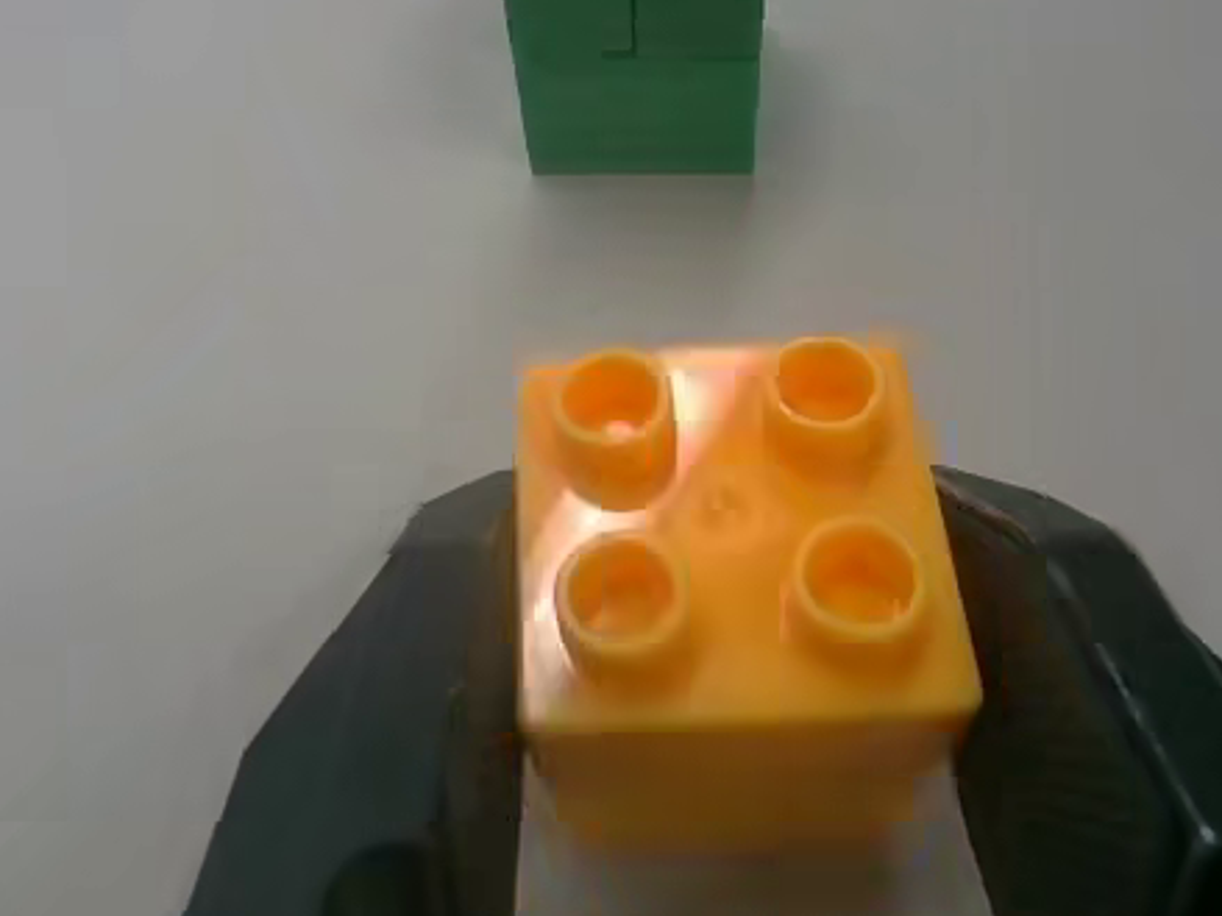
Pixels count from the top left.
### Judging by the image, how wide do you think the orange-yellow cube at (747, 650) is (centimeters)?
3.1

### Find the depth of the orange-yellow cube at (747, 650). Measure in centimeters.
7.6

